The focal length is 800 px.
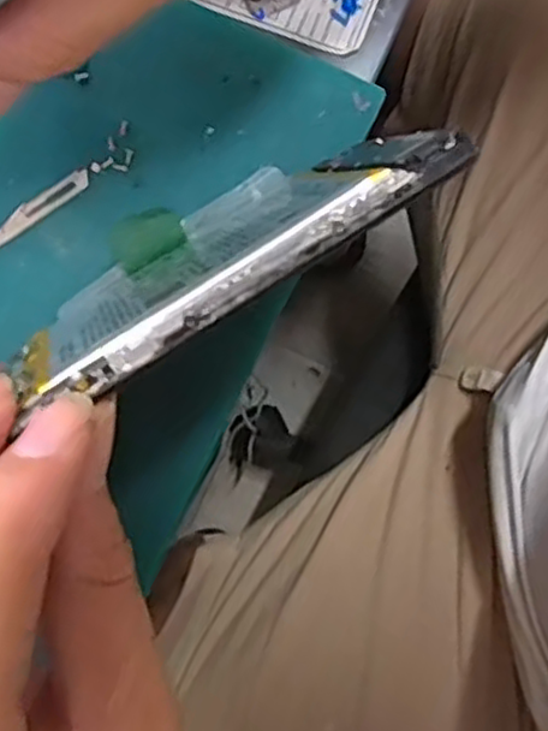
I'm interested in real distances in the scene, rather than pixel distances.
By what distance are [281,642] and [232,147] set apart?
0.305 metres

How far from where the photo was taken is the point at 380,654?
0.468m

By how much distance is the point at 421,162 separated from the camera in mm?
170

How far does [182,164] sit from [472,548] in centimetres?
32.4

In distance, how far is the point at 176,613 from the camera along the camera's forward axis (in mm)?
501

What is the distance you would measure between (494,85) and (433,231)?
10.4 centimetres

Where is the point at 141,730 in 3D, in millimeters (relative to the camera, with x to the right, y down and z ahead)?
(-28, 71, 173)

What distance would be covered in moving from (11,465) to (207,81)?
141mm

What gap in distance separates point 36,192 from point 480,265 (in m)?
0.351

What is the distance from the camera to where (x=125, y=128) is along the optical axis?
0.760 ft

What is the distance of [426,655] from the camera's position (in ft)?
1.550

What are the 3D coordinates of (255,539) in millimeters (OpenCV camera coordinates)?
(-15, 102, 523)

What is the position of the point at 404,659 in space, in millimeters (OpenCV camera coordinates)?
(64, 149, 470)

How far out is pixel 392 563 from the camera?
479 millimetres

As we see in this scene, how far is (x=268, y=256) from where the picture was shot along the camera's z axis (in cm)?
16.7

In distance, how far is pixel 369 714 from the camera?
461 millimetres

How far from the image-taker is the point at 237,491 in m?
0.997

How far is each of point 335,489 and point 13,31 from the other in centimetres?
38.6
